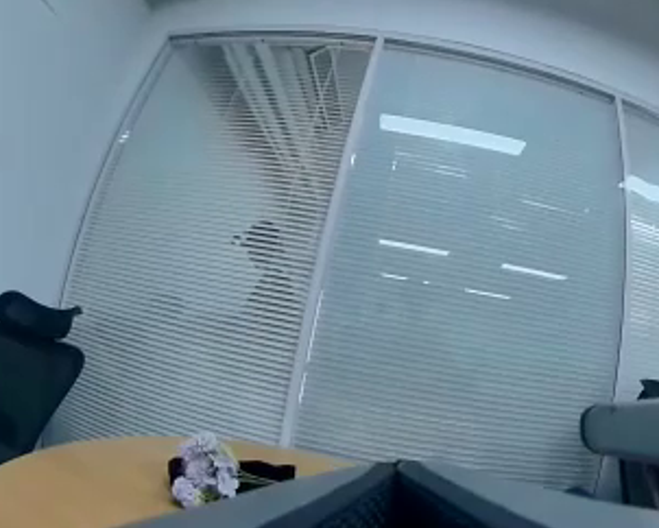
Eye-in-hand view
Depth estimate for pixel 520,289, please.
roughly 97.5 cm
Which one's nearer, pixel 513,332 or pixel 262,7?
pixel 513,332
What's the distance to pixel 636,282 from the camera position?
roughly 90.0 cm
Guess how far pixel 321,249 is from the lens.
roughly 109.7 cm
